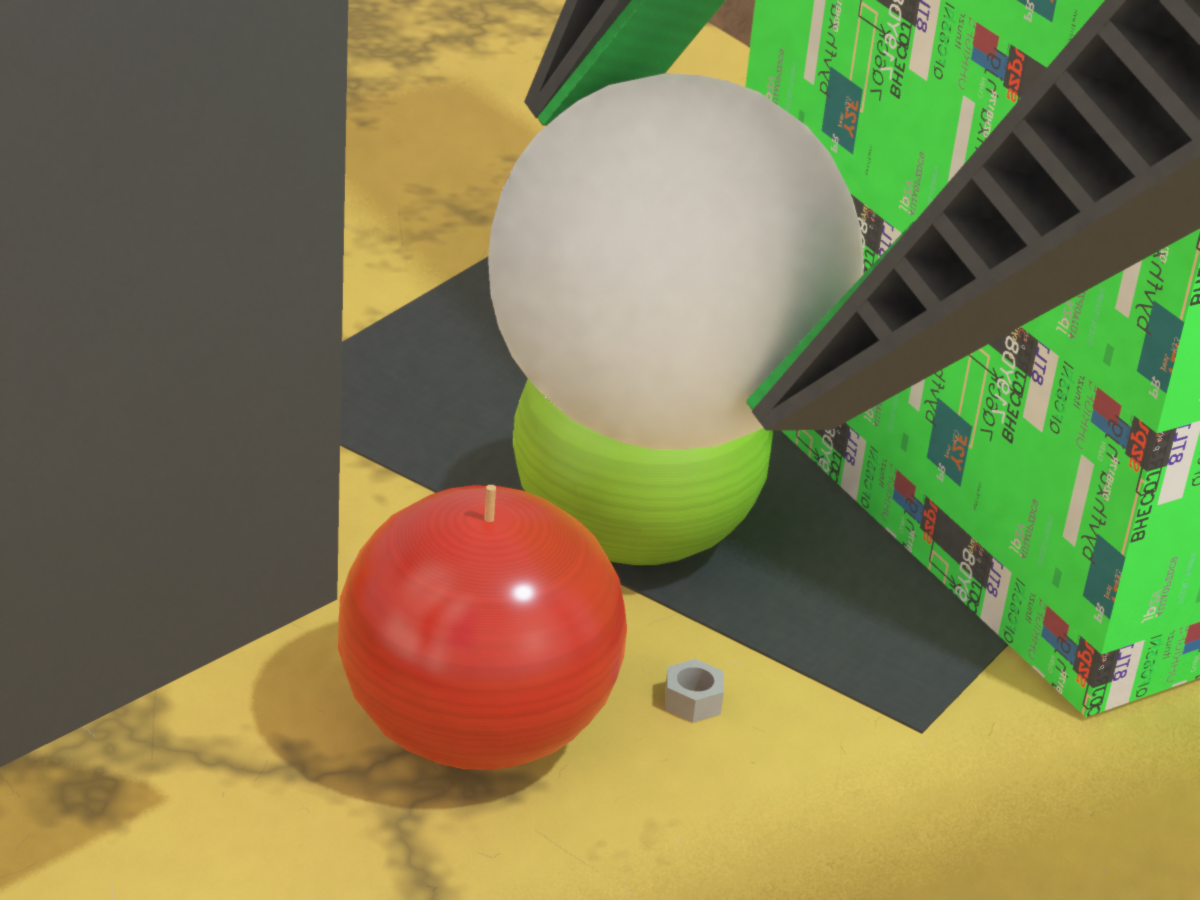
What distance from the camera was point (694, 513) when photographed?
27.21 inches

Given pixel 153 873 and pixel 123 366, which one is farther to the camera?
pixel 153 873

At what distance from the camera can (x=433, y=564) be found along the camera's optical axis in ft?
1.997

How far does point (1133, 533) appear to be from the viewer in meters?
0.645

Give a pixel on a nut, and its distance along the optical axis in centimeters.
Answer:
[696,681], 67.9 centimeters

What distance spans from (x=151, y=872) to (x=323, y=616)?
11.4 centimetres

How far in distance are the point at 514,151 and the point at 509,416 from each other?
19.6 centimetres

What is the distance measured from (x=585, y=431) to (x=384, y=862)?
0.143 m

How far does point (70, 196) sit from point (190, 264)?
0.037 meters

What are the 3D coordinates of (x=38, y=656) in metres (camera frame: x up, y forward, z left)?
(-0.044, 0.509, 0.121)

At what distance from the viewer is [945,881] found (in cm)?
62.3

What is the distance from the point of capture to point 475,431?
781mm

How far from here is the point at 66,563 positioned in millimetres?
502

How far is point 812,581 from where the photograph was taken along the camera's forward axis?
2.384ft

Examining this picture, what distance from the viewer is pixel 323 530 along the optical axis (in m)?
0.559

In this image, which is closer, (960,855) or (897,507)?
(960,855)

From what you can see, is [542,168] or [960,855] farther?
[960,855]

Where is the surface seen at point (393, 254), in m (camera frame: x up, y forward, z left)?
(0.073, 0.877, 0.077)
